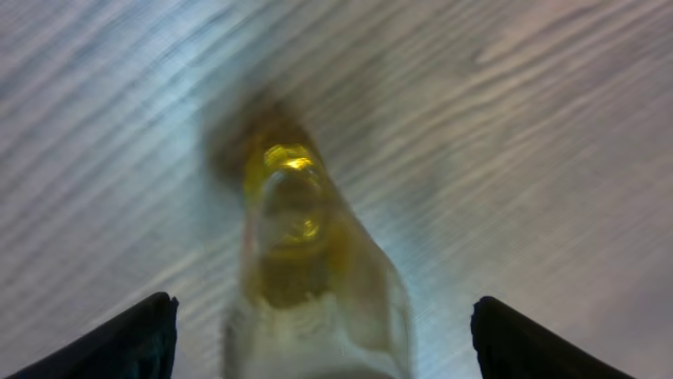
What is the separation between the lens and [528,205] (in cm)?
23.2

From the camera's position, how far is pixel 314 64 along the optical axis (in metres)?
0.177

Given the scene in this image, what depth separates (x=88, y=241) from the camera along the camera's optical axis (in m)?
0.181

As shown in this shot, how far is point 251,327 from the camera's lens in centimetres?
21.7

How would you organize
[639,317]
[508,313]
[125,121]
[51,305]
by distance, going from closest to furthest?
[508,313] < [125,121] < [51,305] < [639,317]

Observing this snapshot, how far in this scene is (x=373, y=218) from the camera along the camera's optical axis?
0.694ft

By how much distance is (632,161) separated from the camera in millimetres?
239

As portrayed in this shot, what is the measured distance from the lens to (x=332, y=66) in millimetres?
179

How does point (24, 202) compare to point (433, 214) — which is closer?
point (24, 202)

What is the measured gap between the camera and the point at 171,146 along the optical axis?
6.89 inches

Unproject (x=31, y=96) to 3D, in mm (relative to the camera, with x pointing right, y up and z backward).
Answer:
(-140, 42, -156)

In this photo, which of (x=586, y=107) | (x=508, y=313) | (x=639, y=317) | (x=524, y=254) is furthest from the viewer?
(x=639, y=317)

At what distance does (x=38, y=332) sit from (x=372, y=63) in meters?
0.239

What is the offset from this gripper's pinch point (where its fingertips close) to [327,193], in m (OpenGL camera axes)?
(-0.003, 0.032, -0.105)

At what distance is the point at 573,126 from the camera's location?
22.1 cm

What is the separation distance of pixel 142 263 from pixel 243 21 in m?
0.141

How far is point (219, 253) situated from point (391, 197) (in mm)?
108

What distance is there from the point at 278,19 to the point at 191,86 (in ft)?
0.178

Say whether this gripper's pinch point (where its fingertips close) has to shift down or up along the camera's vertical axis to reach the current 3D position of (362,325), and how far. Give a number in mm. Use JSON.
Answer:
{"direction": "down", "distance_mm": 60}

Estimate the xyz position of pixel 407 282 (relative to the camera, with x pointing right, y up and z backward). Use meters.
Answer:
(0.050, -0.064, -0.231)

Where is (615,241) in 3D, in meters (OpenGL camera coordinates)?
(0.217, -0.041, -0.259)

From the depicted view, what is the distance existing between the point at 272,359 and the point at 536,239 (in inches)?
8.00

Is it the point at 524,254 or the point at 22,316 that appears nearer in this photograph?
the point at 22,316

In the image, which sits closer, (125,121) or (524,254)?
(125,121)

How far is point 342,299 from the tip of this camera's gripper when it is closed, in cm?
13.6

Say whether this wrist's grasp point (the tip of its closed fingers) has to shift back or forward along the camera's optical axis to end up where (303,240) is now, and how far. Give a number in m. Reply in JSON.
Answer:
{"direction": "forward", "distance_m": 0.111}

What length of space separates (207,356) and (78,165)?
0.137 metres
